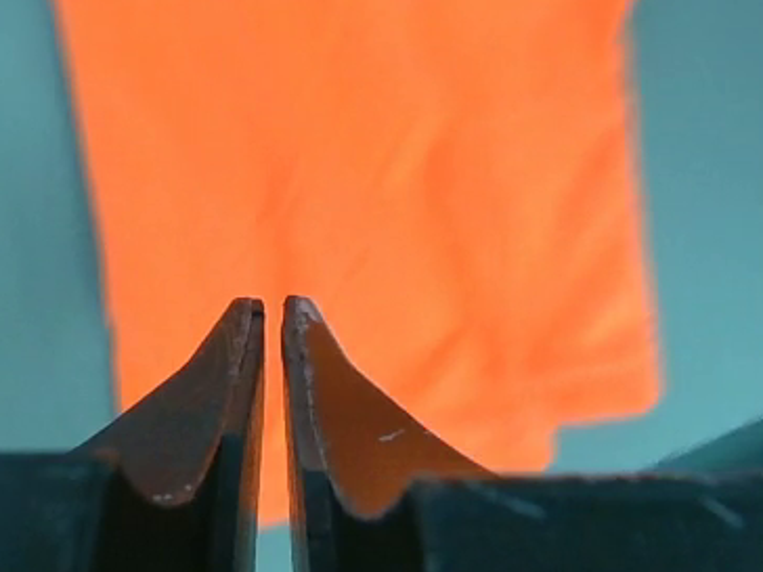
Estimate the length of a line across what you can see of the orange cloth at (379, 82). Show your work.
Physical size ≈ 16.7 cm
Edges: (73, 99), (626, 70)
Size in pixels = sqrt((626 - 73)^2 + (99 - 70)^2) = 554 px
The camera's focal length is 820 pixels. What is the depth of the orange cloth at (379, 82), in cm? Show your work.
Distance from the camera = focal length * physical size / size in pixels = 820 * 16.7 / 554 = 24.7 cm
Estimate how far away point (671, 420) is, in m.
0.275
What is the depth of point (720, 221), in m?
0.268
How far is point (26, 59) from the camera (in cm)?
22.4
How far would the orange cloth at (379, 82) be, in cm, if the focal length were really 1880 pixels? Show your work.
Distance from the camera = focal length * physical size / size in pixels = 1880 * 16.7 / 554 = 56.7 cm
